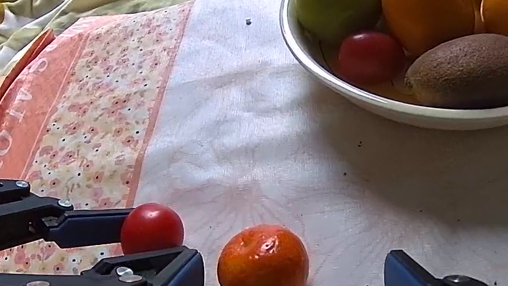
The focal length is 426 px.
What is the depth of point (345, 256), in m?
0.191
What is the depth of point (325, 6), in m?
0.233
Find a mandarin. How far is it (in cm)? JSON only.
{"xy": [262, 276], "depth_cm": 16.5}
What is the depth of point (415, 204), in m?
0.197
